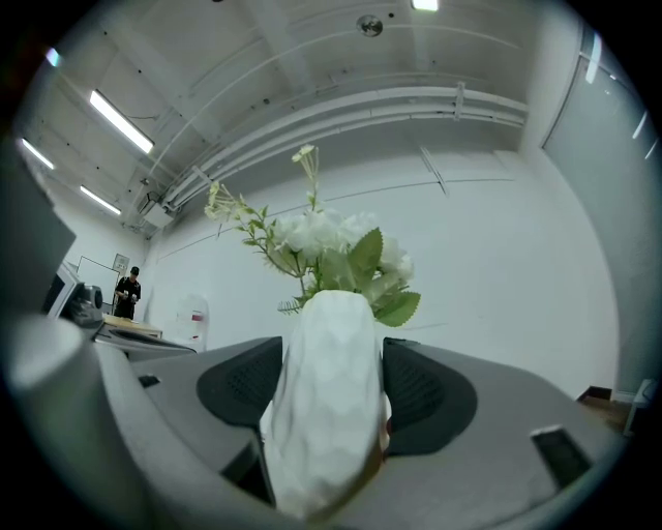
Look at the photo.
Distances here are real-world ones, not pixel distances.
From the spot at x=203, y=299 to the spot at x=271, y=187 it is 1.81 metres.
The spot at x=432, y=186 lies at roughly 1.29 metres from the camera.
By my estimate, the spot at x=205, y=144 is 1.65 metres from the camera.
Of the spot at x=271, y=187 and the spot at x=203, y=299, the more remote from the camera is the spot at x=271, y=187.
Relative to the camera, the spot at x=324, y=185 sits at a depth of 1.72 metres.
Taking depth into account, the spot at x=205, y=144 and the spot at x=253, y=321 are 2.67 metres apart.
